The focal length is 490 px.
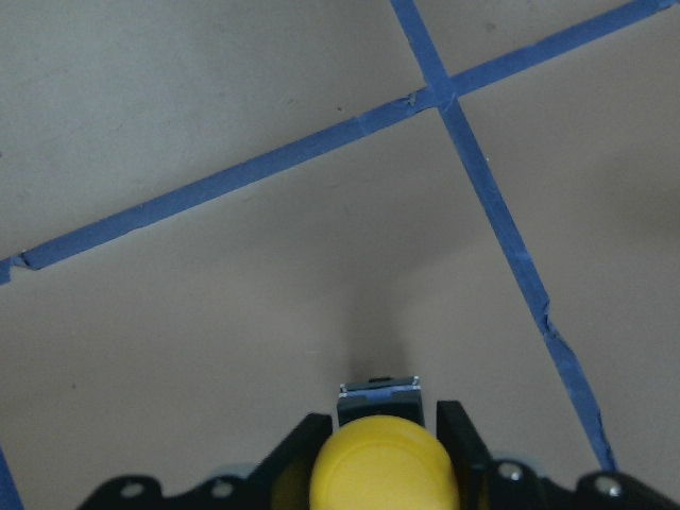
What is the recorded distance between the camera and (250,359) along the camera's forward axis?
0.700ft

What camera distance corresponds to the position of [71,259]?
0.707 ft

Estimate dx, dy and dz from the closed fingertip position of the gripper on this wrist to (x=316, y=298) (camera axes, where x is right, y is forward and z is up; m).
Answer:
(-0.023, 0.055, 0.040)

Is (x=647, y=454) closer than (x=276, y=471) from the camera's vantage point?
No

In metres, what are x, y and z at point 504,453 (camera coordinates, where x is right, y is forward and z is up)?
(0.070, 0.211, -0.084)

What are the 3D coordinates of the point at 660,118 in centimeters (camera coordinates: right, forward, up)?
(14.4, 22.1, 6.2)

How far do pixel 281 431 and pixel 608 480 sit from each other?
0.137 m

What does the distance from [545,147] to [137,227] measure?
18.4 centimetres

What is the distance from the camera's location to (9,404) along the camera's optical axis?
0.693 ft

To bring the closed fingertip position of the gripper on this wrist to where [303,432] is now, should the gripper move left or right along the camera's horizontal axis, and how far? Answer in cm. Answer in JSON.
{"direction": "left", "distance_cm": 2.3}

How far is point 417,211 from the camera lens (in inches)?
8.59

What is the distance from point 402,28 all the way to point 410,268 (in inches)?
4.29

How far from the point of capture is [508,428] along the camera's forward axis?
0.694 feet

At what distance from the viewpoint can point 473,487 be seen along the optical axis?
120 millimetres

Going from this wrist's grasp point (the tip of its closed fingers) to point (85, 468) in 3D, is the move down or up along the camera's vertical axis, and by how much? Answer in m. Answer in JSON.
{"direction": "down", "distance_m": 0.033}

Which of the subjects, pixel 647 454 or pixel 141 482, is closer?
pixel 141 482

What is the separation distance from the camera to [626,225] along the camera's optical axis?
8.59 inches

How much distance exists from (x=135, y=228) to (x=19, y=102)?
0.258 feet

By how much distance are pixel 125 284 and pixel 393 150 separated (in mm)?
132

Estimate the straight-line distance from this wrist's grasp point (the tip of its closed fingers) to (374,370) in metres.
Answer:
0.054

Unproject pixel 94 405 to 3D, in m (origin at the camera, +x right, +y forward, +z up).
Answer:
(-0.106, 0.212, -0.064)

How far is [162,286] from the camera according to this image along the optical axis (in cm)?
21.5

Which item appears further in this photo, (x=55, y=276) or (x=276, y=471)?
(x=55, y=276)

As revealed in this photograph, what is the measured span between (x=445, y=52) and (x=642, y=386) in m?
0.170

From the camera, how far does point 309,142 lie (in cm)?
22.0
